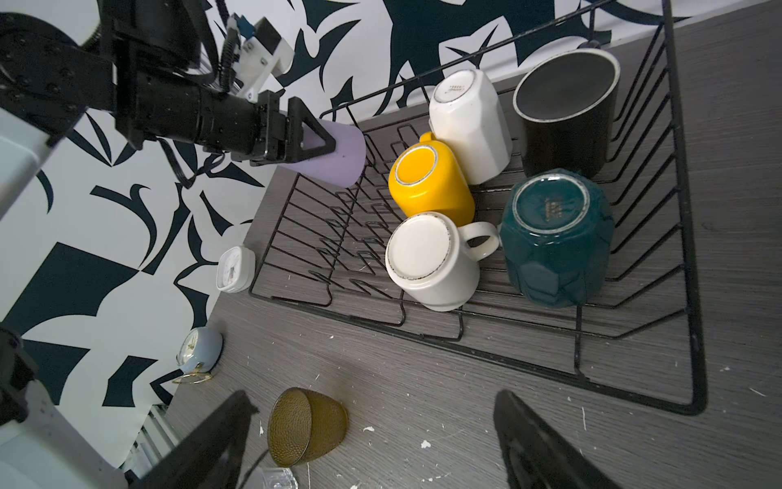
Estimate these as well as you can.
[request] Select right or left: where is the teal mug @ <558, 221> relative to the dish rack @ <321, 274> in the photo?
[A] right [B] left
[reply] A
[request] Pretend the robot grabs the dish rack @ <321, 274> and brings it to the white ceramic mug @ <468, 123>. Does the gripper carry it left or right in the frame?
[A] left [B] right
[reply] B
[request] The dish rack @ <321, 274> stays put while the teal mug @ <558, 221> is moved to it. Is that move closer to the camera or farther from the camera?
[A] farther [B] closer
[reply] A
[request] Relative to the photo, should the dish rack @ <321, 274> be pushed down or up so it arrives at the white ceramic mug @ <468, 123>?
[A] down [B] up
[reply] B
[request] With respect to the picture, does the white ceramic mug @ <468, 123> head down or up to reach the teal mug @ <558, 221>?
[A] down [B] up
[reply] A
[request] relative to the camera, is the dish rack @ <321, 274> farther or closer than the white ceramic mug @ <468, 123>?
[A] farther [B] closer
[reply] A
